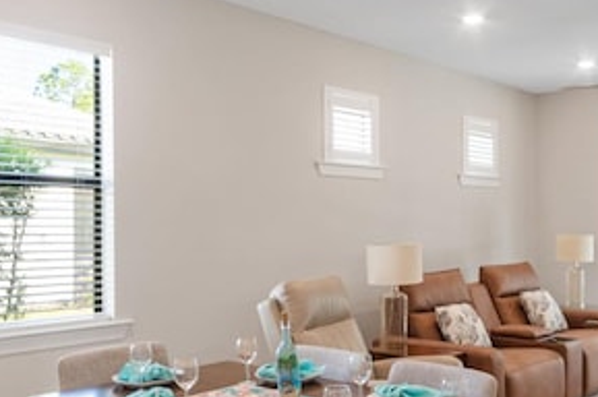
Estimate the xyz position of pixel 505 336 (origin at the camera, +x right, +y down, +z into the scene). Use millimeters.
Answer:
(1615, 1074, 5234)

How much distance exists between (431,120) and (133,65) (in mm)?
2829

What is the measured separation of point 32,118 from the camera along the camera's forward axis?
12.4 feet

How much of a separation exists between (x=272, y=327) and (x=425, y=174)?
2.36 metres

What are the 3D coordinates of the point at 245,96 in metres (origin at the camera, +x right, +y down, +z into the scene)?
(-0.33, -0.66, 4.63)

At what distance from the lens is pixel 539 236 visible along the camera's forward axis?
7299 mm

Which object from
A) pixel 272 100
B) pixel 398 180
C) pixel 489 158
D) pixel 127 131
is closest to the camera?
pixel 127 131

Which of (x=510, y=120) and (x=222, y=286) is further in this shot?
(x=510, y=120)

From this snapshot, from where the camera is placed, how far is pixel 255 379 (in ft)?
9.32

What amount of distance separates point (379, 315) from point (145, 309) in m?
2.06

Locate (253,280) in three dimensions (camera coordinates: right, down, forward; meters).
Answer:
(-0.28, 0.54, 4.63)

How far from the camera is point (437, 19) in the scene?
15.7 feet

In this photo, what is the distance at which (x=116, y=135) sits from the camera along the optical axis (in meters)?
4.01

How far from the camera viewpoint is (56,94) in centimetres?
388

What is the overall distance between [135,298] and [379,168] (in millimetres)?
2261

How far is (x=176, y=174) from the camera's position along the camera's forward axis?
4.26 metres

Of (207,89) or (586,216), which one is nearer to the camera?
(207,89)

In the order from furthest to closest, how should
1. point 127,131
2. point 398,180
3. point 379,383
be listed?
point 398,180 → point 127,131 → point 379,383

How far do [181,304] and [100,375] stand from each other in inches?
51.1

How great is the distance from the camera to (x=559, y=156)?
719 cm

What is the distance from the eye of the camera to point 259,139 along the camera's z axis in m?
4.70

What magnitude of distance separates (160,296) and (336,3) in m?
2.12

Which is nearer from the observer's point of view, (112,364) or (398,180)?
(112,364)
